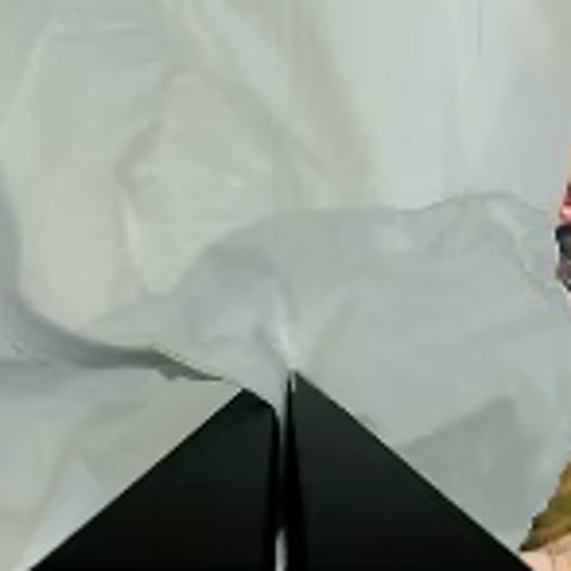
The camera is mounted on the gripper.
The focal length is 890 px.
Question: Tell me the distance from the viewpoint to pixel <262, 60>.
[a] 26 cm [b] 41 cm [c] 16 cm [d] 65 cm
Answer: [b]

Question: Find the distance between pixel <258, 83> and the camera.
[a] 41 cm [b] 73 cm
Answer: [a]

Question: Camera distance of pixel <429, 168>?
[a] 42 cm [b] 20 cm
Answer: [a]

